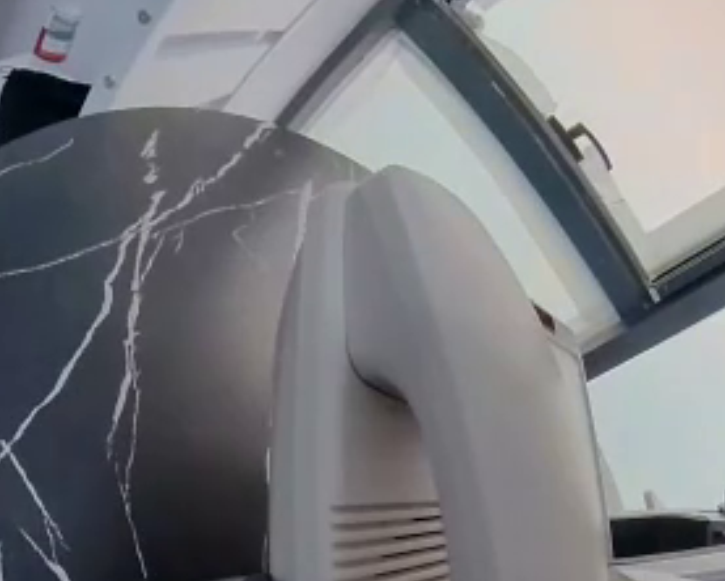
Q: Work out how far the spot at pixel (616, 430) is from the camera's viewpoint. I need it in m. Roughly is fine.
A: about 0.93 m
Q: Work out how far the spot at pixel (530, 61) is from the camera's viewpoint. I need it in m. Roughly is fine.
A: about 0.80 m
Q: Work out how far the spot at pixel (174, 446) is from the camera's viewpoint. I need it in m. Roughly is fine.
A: about 0.16 m
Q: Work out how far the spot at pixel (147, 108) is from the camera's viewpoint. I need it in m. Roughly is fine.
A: about 0.29 m
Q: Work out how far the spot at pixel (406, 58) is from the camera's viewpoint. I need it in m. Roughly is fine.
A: about 0.87 m
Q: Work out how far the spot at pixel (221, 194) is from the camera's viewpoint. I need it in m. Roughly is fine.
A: about 0.29 m
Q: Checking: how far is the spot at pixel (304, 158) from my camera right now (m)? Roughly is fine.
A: about 0.42 m
